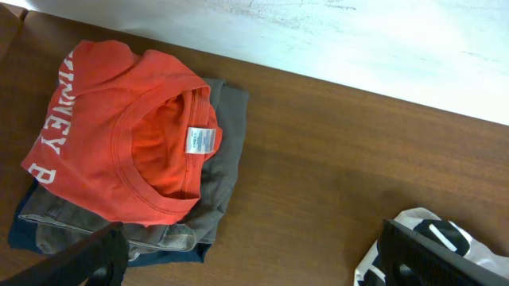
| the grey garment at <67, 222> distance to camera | 31.8 cm. |
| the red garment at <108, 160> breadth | 21.7 cm. |
